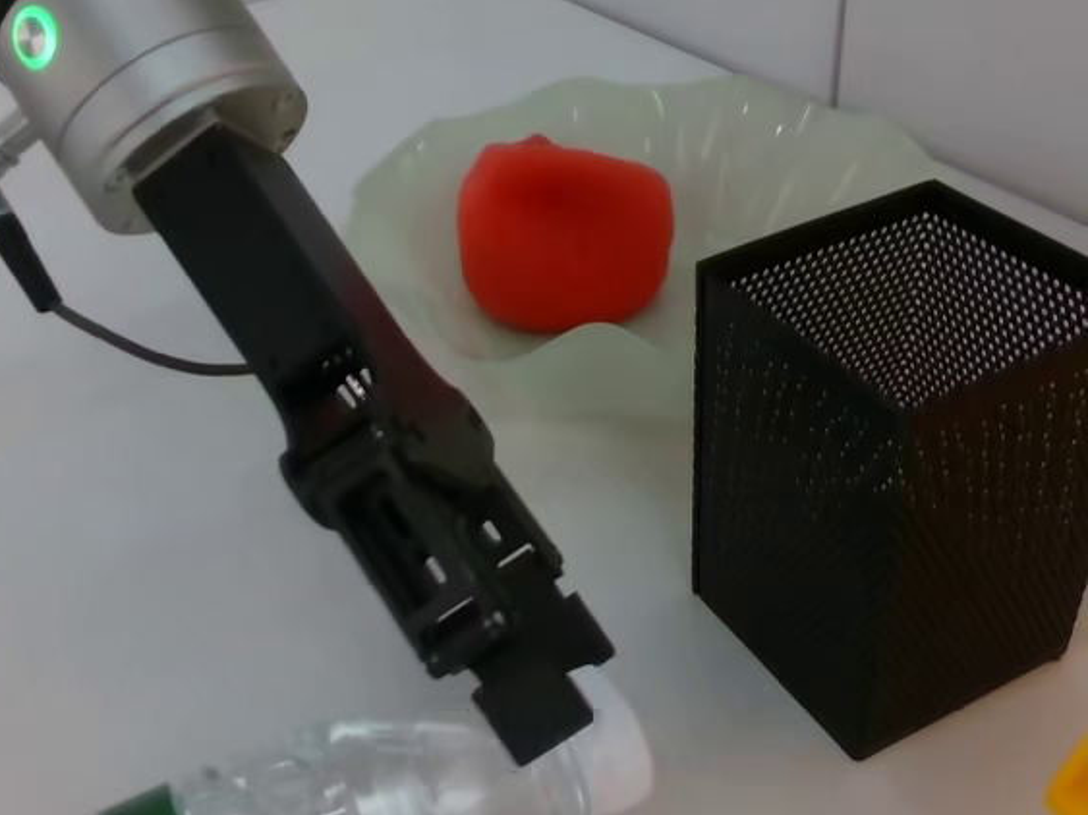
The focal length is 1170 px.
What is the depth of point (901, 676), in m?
0.280
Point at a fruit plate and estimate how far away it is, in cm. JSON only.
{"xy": [760, 122], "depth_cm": 50.0}
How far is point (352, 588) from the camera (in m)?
0.357
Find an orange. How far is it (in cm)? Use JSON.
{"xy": [567, 228], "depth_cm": 43.3}
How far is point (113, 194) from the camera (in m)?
0.253
